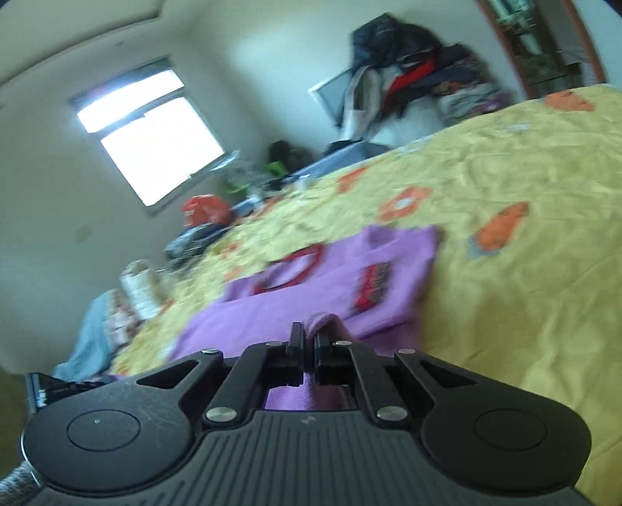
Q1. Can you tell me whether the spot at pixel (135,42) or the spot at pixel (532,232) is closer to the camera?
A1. The spot at pixel (532,232)

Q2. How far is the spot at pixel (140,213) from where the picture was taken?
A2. 221 cm

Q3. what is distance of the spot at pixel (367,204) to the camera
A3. 53 cm

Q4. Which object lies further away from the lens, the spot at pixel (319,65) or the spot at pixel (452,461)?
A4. The spot at pixel (319,65)

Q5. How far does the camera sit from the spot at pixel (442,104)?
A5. 160 cm

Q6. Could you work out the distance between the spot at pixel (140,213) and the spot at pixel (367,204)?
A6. 232 cm

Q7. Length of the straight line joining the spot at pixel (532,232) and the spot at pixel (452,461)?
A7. 27 cm

